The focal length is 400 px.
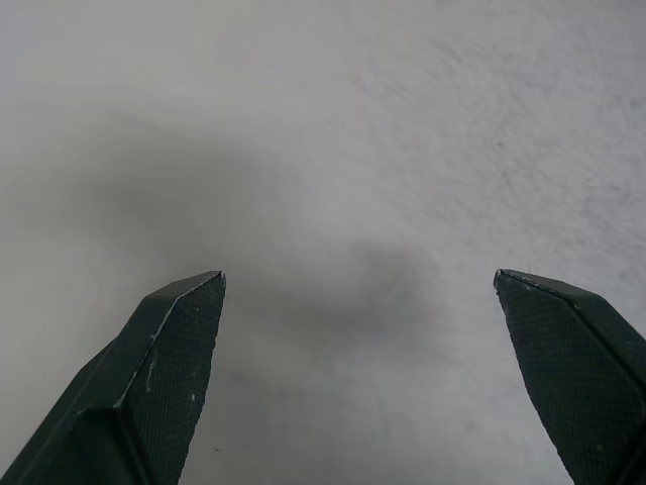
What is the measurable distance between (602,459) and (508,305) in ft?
0.12

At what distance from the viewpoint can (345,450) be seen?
4.51 inches

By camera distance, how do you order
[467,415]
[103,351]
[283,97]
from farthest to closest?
[283,97], [467,415], [103,351]

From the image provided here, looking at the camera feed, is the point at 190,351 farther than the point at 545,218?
No

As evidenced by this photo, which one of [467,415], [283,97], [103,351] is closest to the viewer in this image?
[103,351]

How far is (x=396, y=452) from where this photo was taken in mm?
116

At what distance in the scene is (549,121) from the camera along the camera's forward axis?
0.589 feet

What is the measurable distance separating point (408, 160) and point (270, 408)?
0.10 m

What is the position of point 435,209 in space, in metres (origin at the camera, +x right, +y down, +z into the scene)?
(0.043, -0.013, 0.151)

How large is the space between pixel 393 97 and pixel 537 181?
2.75 inches

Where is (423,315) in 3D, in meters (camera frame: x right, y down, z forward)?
(0.034, 0.024, 0.134)

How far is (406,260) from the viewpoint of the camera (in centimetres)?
14.2

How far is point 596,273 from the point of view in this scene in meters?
0.15

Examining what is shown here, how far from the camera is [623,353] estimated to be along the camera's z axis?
0.06 meters

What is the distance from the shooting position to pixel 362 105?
166 millimetres

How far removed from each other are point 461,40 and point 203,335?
0.595 ft

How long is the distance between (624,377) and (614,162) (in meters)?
0.15

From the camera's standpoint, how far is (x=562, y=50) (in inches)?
7.88

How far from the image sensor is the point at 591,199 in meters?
0.16

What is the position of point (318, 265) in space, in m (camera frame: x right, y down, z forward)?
(-0.002, 0.007, 0.137)

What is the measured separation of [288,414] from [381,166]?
3.75 inches

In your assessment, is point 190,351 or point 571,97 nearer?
point 190,351
